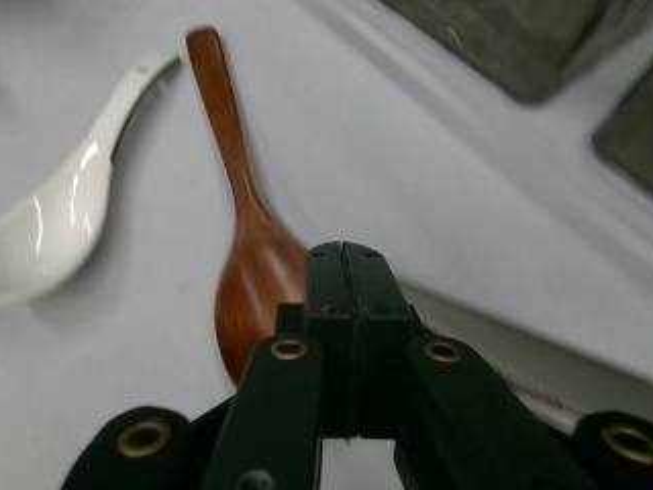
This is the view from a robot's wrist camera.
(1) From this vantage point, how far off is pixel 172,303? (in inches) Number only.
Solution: 6.2
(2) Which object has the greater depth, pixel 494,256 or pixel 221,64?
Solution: pixel 221,64
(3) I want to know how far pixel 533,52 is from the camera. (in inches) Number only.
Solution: 6.7
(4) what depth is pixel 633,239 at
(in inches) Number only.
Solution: 6.4
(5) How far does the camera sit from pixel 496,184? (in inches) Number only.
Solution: 6.8
